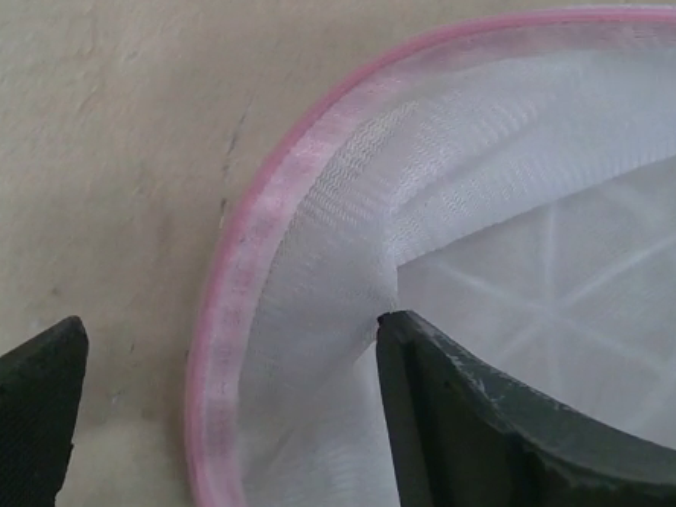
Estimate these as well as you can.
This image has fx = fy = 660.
Question: The spot at pixel column 379, row 277: more than 10 inches from the lens or not? Yes or no?
Answer: no

Question: Which lies at a shorter distance from the camera: the spot at pixel column 338, row 3 or the spot at pixel column 526, row 401?
Answer: Of the spot at pixel column 338, row 3 and the spot at pixel column 526, row 401, the lower depth value goes to the spot at pixel column 526, row 401.

Question: depth from camera for the spot at pixel column 495, row 154
Answer: The depth at the spot at pixel column 495, row 154 is 6.4 inches.

Question: Give the depth of the spot at pixel column 661, row 198 relative to the camera.
Answer: The depth of the spot at pixel column 661, row 198 is 8.2 inches.

Question: What depth does the camera see the spot at pixel column 169, row 114 at?
Answer: Seen from the camera, the spot at pixel column 169, row 114 lies at a depth of 6.4 inches.

